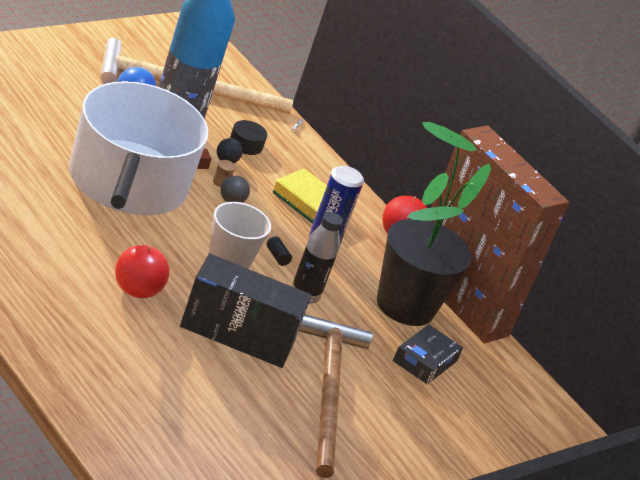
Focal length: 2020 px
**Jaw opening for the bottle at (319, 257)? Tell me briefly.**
My estimate is 5 cm.

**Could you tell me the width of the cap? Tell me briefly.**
It's about 6 cm across.

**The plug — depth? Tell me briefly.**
Looks like 314 cm.

